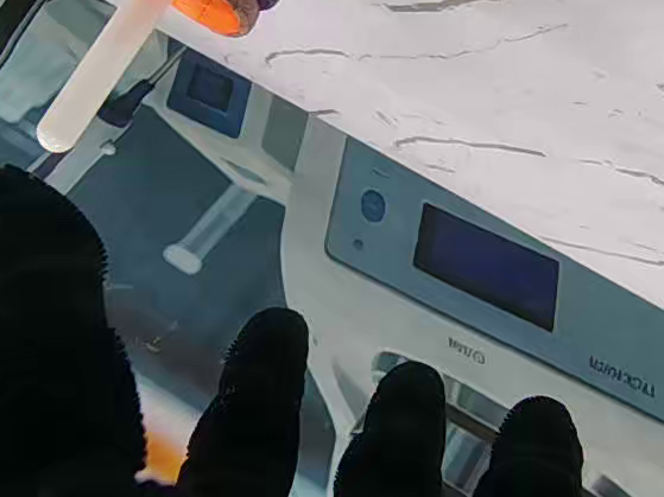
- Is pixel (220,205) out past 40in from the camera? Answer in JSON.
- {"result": false}
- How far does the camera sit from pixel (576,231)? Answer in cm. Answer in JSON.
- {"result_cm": 30.4}
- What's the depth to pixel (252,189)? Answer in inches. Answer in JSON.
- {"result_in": 24.0}
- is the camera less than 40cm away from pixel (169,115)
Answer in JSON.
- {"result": false}
